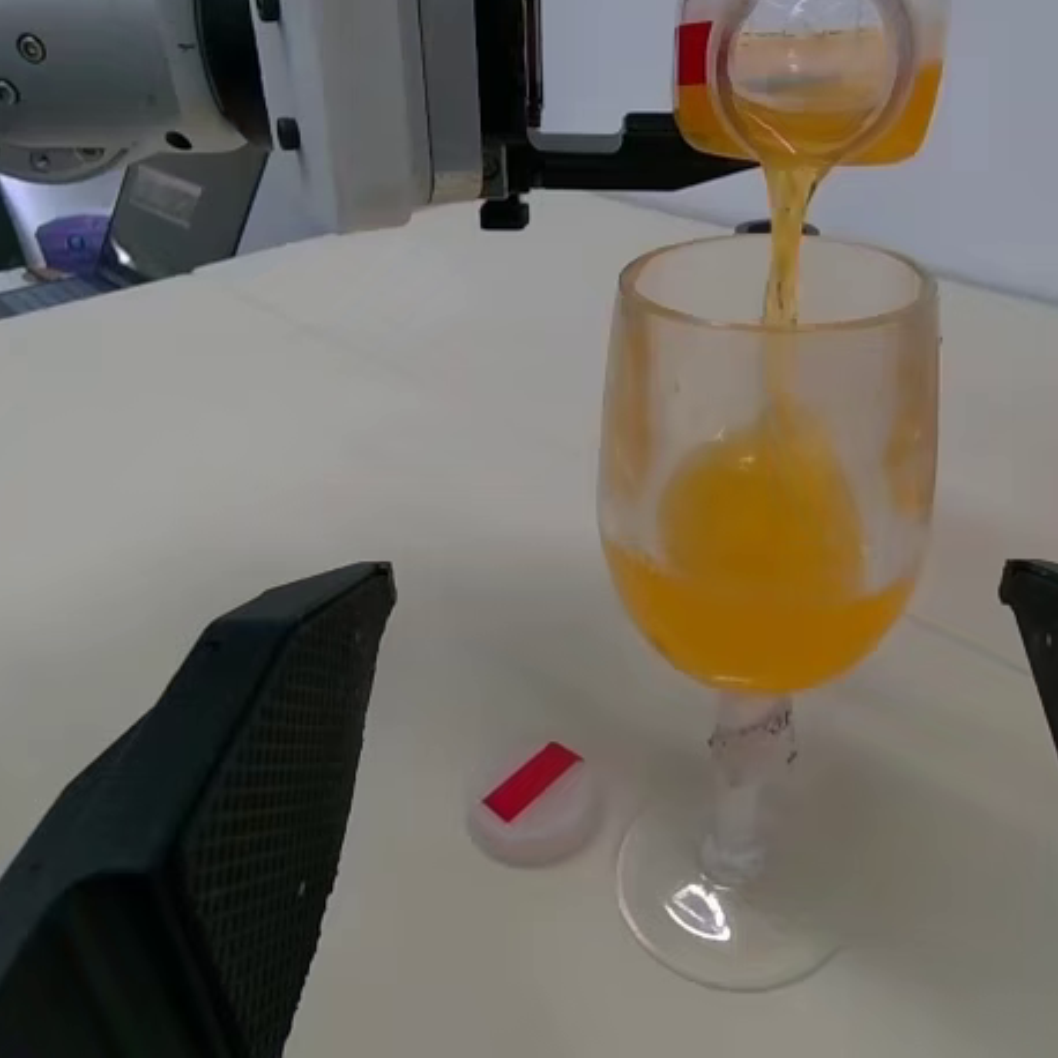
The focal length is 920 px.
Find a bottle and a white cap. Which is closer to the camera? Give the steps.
Bottle: pixel (807, 47), depth: about 15.9 cm
White cap: pixel (534, 814), depth: about 25.4 cm
Depths: 15.9 < 25.4
Answer: bottle
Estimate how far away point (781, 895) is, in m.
0.243
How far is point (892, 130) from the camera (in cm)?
16.7
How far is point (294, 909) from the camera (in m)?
0.073
